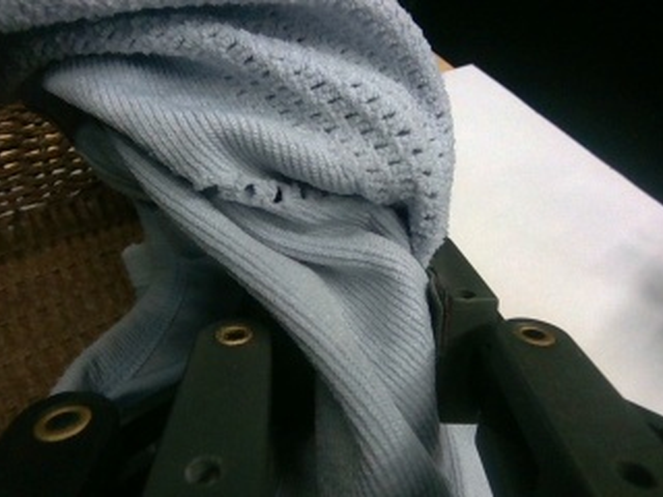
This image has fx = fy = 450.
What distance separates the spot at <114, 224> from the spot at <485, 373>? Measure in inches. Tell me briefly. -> Roughly 12.5 inches.
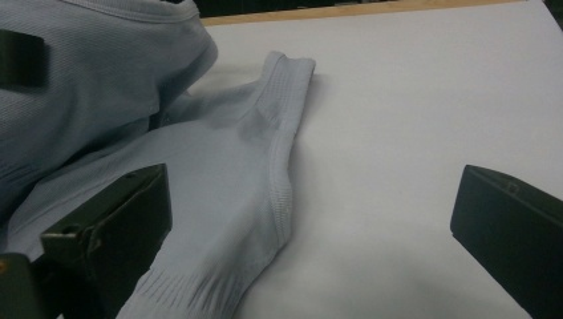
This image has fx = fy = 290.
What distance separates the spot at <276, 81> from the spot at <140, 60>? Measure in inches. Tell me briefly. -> Roughly 4.4 inches.
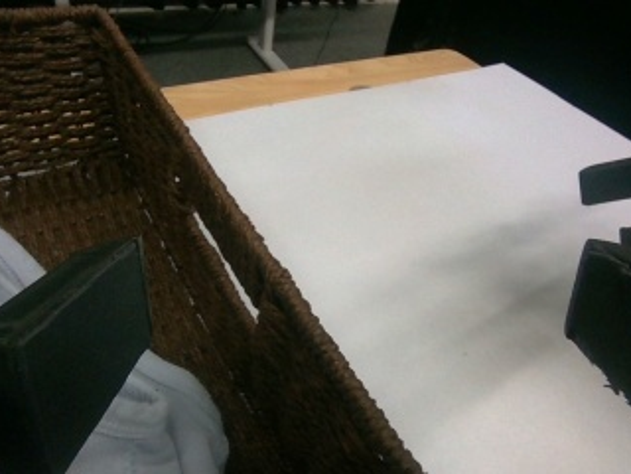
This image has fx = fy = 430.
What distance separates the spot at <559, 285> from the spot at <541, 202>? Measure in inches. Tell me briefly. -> Roughly 4.1 inches.
